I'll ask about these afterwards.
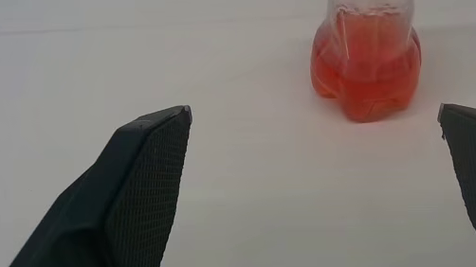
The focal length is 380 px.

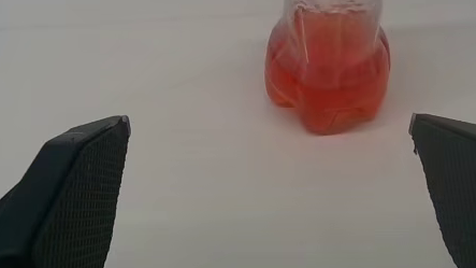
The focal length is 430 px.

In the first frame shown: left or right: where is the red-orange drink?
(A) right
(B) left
A
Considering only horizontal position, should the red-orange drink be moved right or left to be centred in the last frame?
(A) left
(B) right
A
